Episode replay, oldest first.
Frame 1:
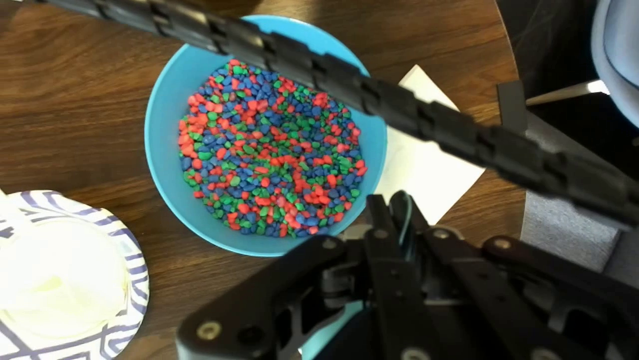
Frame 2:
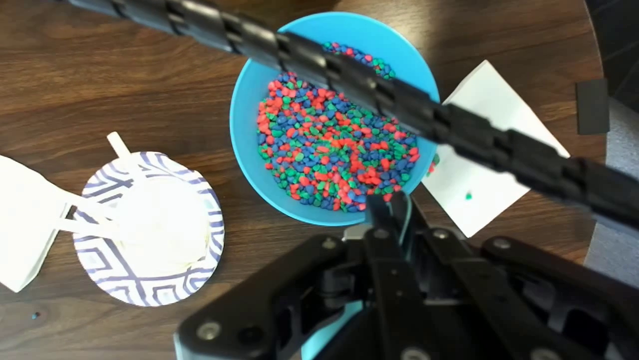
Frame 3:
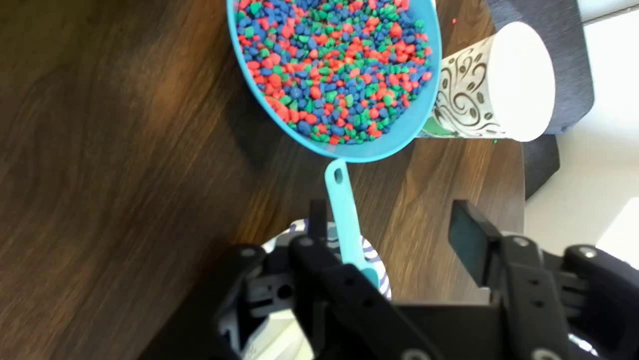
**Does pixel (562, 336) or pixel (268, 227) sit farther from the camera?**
Ranking pixel (562, 336) and pixel (268, 227) by depth, the farther comes out as pixel (268, 227).

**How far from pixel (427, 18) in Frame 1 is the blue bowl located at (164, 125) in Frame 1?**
The real-world distance between the blue bowl located at (164, 125) in Frame 1 and pixel (427, 18) in Frame 1 is approximately 25cm.

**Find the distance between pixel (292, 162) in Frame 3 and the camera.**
Pixel (292, 162) in Frame 3 is at a depth of 29cm.

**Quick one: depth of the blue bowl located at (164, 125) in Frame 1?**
The range from the camera to the blue bowl located at (164, 125) in Frame 1 is 27cm.

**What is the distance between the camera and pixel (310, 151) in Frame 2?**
From where the picture was taken, pixel (310, 151) in Frame 2 is about 32cm away.

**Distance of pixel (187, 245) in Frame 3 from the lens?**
The camera is separated from pixel (187, 245) in Frame 3 by 25cm.

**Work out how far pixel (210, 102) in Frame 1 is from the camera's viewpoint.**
The distance from the camera to pixel (210, 102) in Frame 1 comes out to 29cm.

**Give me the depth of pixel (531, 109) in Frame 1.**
The z-distance from the camera to pixel (531, 109) in Frame 1 is 147cm.

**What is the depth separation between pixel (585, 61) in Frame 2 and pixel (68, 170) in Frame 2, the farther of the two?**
The offset in depth of pixel (68, 170) in Frame 2 relative to pixel (585, 61) in Frame 2 is 6cm.

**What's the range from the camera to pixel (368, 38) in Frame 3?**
Measured from the camera, pixel (368, 38) in Frame 3 is 29cm away.

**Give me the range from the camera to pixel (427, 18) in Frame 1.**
The z-distance from the camera to pixel (427, 18) in Frame 1 is 34cm.

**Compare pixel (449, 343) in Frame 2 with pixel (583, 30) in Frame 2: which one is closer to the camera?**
When pixel (449, 343) in Frame 2 and pixel (583, 30) in Frame 2 are compared by distance to the camera, the closer is pixel (449, 343) in Frame 2.

